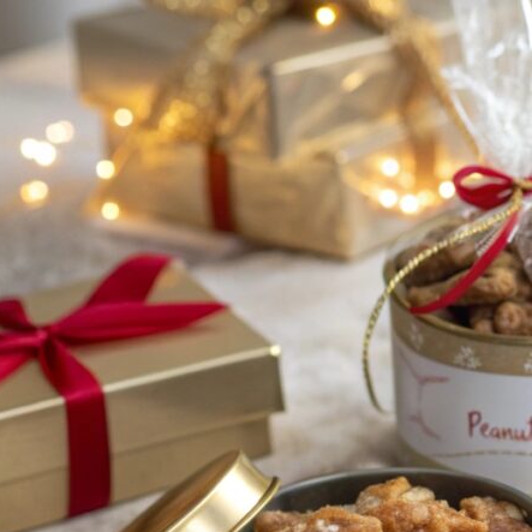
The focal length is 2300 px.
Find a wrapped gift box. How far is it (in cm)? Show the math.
Location: (296, 187)
Edge pixels: (100, 195), (465, 161)
Size in the image = √((465 − 100)² + (195 − 161)²) = 367 px
Real size ≈ 16.7 cm
Depth = focal length × real size ÷ size in the image = 2300 × 16.7 ÷ 367 = 104.7 cm
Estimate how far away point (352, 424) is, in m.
0.90
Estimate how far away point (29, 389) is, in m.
0.81
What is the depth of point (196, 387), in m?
0.83
